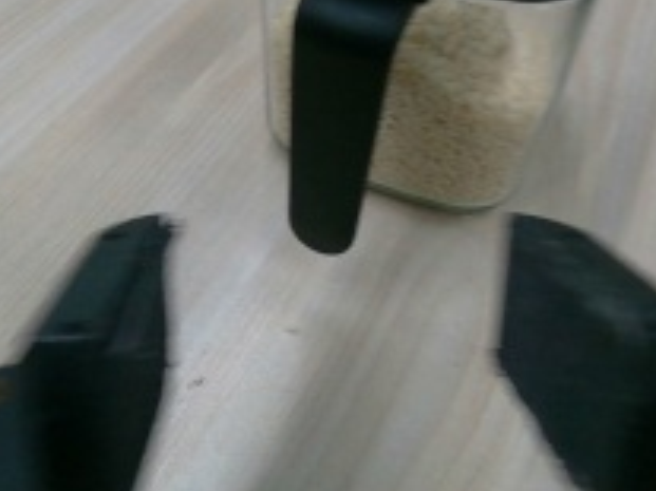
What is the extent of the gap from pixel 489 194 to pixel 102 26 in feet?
0.46

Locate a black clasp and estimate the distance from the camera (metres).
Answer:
[331,106], 0.125 metres

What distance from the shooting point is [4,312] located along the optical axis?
0.16 m

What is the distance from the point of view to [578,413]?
8.2 centimetres

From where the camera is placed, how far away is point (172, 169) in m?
0.19

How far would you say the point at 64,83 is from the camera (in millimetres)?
209

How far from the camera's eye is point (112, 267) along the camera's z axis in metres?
0.08

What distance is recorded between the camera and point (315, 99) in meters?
0.12

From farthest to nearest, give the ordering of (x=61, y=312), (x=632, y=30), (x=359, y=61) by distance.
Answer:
(x=632, y=30), (x=359, y=61), (x=61, y=312)

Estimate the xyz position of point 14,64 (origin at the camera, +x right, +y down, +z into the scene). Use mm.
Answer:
(-101, -58, 213)

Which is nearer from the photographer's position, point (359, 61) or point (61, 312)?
point (61, 312)

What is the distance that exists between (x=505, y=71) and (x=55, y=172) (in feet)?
0.40

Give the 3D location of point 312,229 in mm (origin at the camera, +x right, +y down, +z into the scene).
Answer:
(-4, -4, 148)

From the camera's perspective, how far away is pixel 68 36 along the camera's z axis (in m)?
0.22

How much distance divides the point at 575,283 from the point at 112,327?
0.176 feet

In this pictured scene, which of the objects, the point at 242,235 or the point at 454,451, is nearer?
the point at 454,451

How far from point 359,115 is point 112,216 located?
0.278 feet

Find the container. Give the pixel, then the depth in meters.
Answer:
(451, 106), 0.154 meters

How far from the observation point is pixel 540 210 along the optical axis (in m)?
0.18
